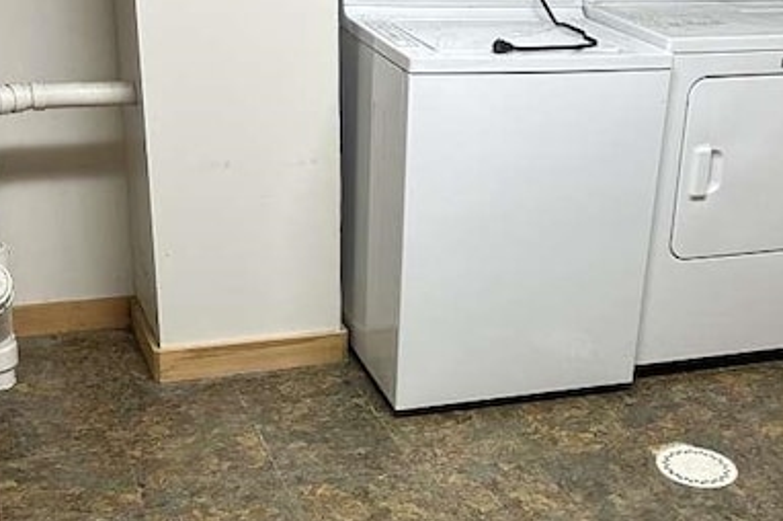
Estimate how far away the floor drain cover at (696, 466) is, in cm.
288.5
